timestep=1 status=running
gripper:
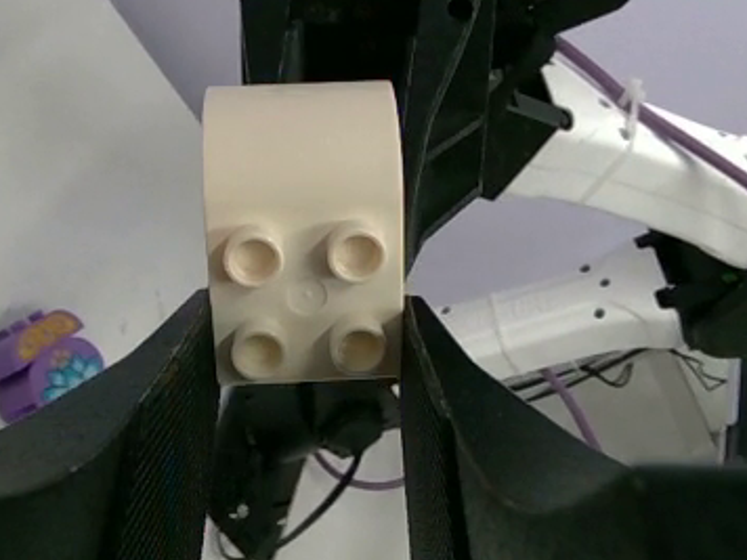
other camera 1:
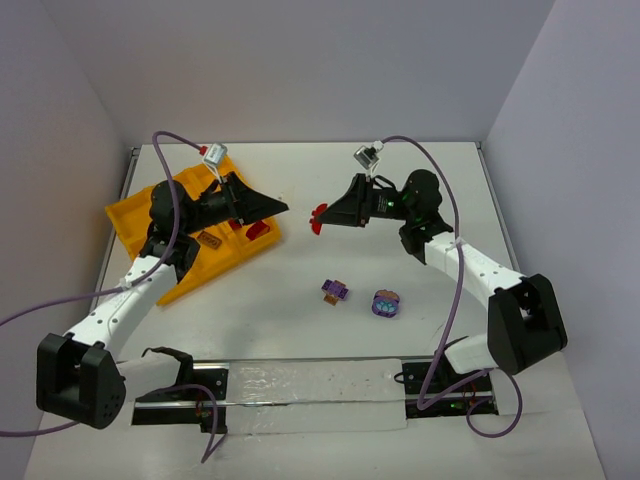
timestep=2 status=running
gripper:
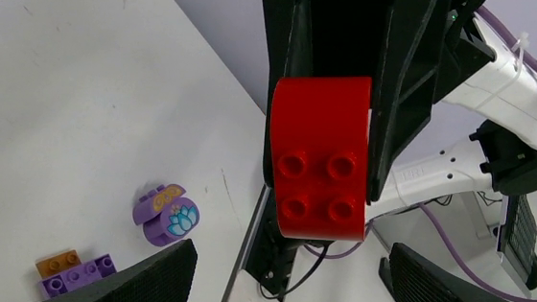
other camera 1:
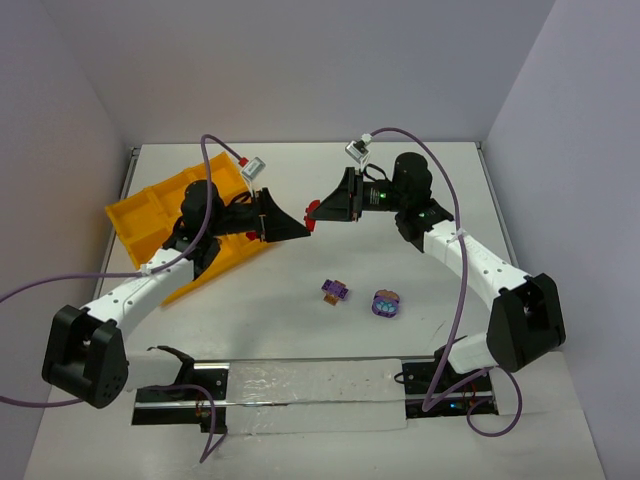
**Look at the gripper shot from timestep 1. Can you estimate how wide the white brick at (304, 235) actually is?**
From the image, the width of the white brick at (304, 235) is estimated at 1.2 inches.

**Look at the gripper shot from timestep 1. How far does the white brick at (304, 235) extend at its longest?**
Measured along its longest side, the white brick at (304, 235) is about 1.9 inches.

